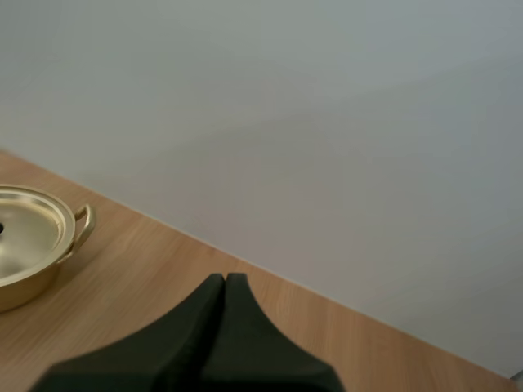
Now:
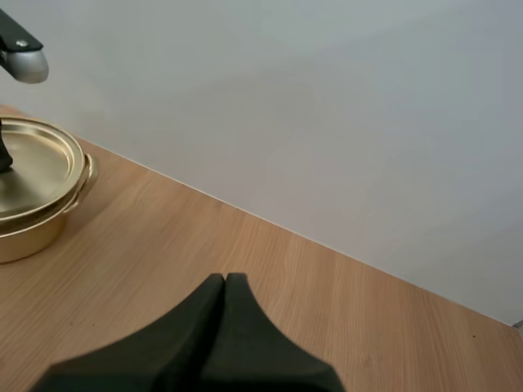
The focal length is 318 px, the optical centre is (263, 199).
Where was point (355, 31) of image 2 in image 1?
[340, 94]
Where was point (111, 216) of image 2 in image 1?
[104, 264]
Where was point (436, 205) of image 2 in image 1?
[425, 253]
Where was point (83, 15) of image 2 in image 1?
[90, 74]
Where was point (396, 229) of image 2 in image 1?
[387, 276]
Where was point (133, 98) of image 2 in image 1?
[132, 148]
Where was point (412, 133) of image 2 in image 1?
[397, 185]
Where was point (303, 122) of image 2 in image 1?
[294, 174]
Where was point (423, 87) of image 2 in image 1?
[406, 144]
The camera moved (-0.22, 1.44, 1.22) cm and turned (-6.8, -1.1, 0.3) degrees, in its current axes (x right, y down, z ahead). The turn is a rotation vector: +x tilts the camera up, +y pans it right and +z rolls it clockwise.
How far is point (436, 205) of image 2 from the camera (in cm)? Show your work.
Same point in image 1: (425, 253)
Lens distortion: small
Corrected for the turn = (425, 253) rotated by (6.8, 1.1, -0.3) degrees = (431, 214)
Shift in y = 214 - 205 = 9 px, too small to triangulate
Estimated depth ≈ 43.4 cm
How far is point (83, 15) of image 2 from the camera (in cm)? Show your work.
Same point in image 1: (90, 74)
Lens distortion: small
Corrected for the turn = (90, 74) rotated by (6.8, 1.1, -0.3) degrees = (88, 31)
Shift in y = 31 - 15 = 16 px
Pixels from centre = 31 - 199 = -168 px
Depth = (focal length × move down - pixels from centre × move ahead) / shift = (318 × 1.44 - (-168) × 1.22) / 16 = (457.92 - (-204.96)) / 16 = 662.88 / 16 = 41.4 cm
